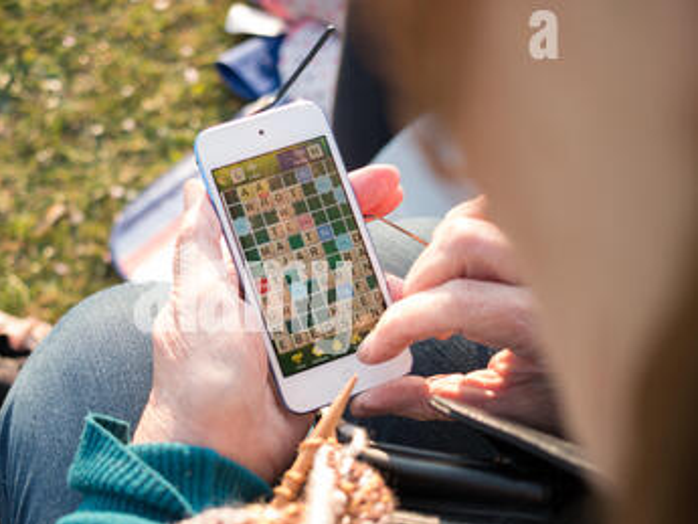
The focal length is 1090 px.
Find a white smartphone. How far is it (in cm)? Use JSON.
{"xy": [298, 247], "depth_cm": 48.9}
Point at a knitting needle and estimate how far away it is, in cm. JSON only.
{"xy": [312, 448], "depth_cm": 36.5}
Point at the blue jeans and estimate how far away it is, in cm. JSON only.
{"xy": [122, 393], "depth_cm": 47.7}
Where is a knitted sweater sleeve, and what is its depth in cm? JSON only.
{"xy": [130, 506], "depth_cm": 37.2}
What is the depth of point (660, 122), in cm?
24.5
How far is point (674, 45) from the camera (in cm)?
24.4
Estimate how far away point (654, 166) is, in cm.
24.6
